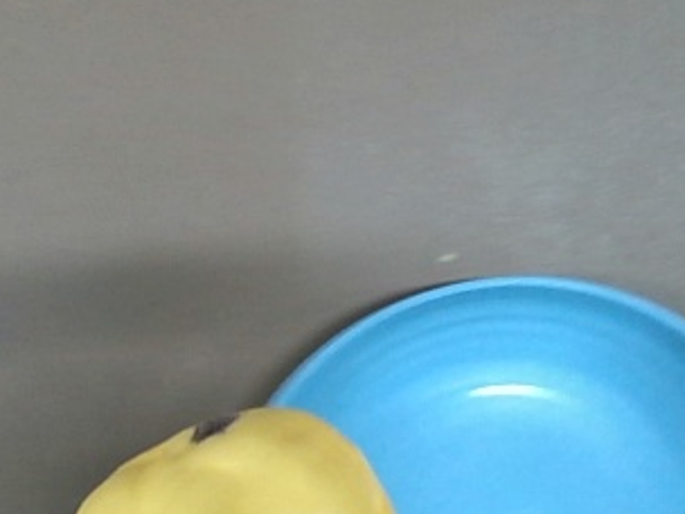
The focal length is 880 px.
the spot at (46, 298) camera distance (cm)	30.8
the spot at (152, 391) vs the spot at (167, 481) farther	spot at (152, 391)
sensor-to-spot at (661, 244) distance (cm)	30.2
